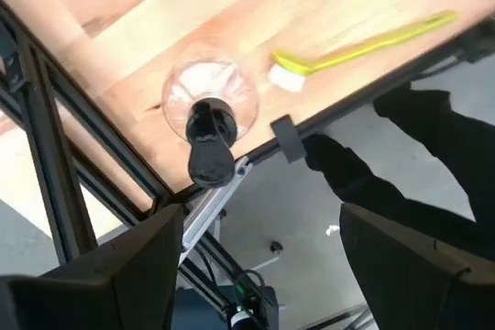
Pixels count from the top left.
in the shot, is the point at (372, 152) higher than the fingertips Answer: Yes
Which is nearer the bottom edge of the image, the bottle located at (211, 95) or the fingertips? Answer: The fingertips
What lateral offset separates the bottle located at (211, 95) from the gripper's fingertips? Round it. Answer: Left by 3cm
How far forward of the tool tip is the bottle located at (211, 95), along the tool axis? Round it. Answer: Approx. 11cm
